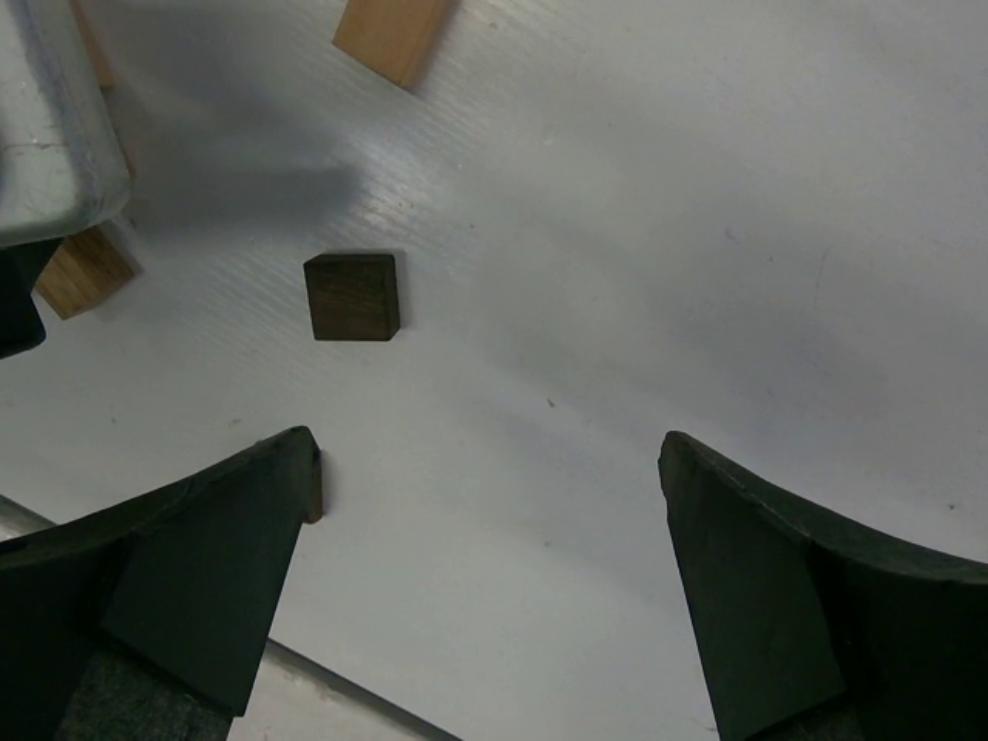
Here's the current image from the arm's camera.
Question: Rotate this picture by 180°. Which side is the dark square block @ [351, 289] on relative to the longer light tan wood block @ [87, 269], left or right?
Answer: Left

Question: If the dark square block @ [351, 289] were exchanged with the longer light tan wood block @ [87, 269], would the dark square block @ [351, 289] have to travel rightward in the camera's view?
Answer: No

